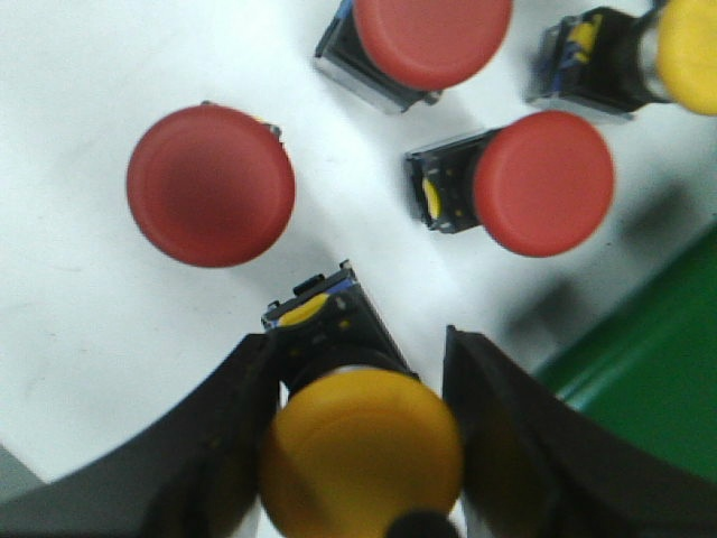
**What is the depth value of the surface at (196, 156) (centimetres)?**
About 12.6 centimetres.

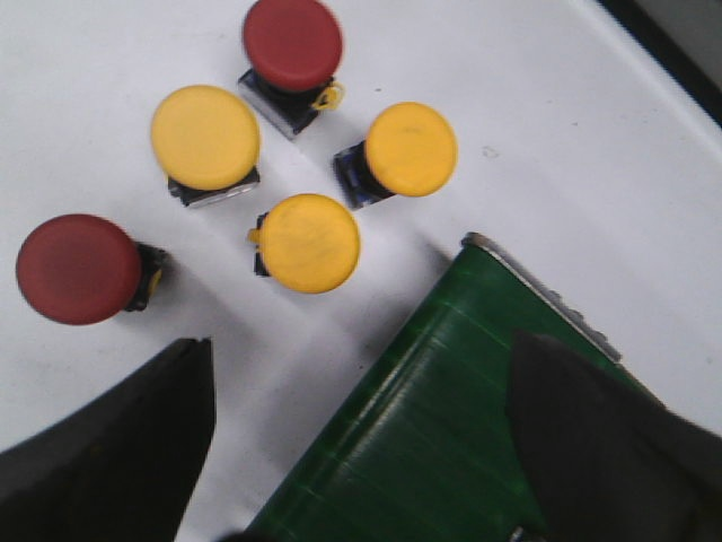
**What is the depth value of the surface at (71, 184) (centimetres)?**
About 25.8 centimetres.

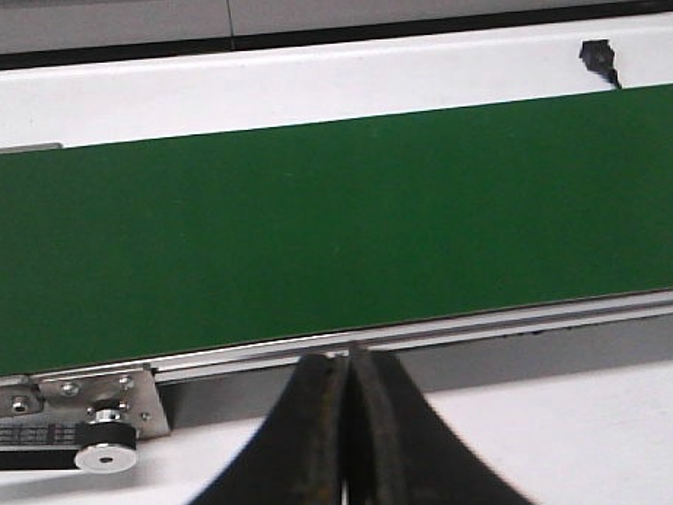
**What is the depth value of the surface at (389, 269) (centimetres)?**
About 36.0 centimetres.

